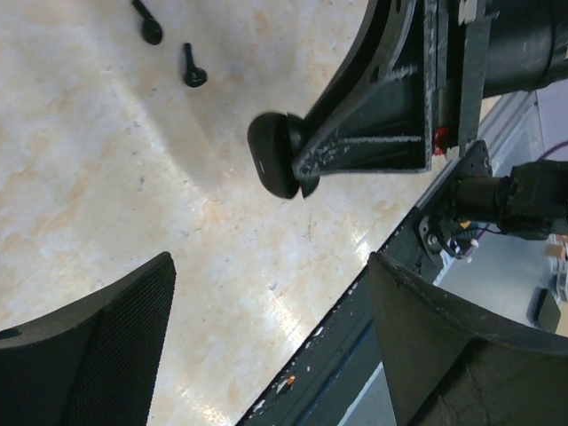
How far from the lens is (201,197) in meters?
0.301

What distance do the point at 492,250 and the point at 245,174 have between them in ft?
1.656

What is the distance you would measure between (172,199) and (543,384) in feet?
0.861

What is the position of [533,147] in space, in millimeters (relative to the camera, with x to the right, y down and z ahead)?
(456, -119, 710)

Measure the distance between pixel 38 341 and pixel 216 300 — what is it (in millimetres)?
262

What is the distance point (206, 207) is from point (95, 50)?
0.133 meters

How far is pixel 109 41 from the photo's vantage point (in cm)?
24.5

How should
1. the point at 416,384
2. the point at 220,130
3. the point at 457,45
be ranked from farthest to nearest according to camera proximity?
the point at 220,130, the point at 457,45, the point at 416,384

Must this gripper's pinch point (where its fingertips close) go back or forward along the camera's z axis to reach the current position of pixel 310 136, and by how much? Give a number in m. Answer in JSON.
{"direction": "forward", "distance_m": 0.087}

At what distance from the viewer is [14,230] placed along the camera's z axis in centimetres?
22.4

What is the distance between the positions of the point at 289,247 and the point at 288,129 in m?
0.159

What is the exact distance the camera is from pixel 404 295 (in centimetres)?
11.2

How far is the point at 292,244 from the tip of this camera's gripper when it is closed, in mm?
221

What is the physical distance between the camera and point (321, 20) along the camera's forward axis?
35.9 cm

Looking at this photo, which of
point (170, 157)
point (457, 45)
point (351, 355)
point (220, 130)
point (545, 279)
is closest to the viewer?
point (457, 45)

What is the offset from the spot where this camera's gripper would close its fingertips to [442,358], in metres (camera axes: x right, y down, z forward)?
(0.041, 0.014, -0.061)

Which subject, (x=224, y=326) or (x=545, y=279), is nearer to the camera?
(x=224, y=326)

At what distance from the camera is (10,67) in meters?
0.213

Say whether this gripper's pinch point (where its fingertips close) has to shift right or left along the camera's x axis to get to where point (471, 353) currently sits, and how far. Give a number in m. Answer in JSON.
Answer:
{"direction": "right", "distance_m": 0.042}

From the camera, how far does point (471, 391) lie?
0.247 feet

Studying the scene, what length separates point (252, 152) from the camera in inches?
10.02

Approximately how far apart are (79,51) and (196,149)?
10.0cm

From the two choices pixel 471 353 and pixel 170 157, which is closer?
pixel 471 353

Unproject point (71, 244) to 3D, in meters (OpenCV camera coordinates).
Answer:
(-0.139, 0.021, 0.245)

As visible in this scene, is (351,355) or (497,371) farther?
(351,355)

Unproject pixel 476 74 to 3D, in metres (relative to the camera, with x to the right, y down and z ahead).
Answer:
(0.090, -0.065, 0.181)

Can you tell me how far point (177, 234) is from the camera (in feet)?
0.957
